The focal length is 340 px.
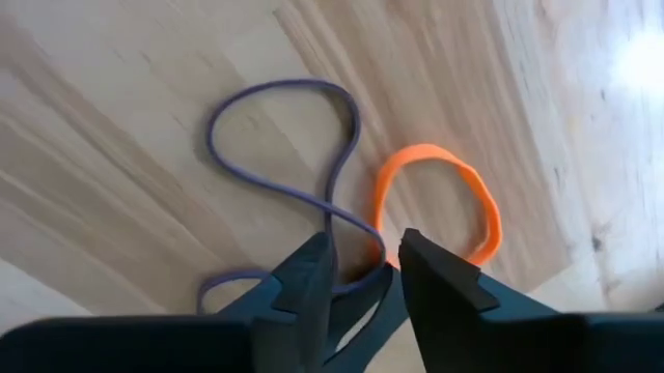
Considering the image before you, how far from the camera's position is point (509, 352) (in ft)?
0.163

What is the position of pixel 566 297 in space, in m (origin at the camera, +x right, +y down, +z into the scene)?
(0.123, 0.060, 0.180)

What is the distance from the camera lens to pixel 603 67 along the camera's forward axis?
4.93 inches

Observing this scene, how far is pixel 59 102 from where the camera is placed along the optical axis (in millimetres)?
86

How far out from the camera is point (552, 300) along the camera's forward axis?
17.8 centimetres

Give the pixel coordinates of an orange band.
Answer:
[437,201]

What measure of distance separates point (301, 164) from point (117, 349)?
0.080 meters

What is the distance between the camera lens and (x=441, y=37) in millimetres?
105

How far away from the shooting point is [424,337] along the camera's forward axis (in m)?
0.082

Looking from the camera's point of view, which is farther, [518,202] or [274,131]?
[518,202]

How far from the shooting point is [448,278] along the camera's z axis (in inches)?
2.79

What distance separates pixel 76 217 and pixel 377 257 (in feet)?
0.332

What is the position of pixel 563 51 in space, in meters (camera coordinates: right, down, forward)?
(0.080, -0.048, 0.118)

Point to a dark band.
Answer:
(279,156)

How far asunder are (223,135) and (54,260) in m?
0.065

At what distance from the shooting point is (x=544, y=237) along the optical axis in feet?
0.510

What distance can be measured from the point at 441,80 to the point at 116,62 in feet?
0.309

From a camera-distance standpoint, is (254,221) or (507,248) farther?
(507,248)
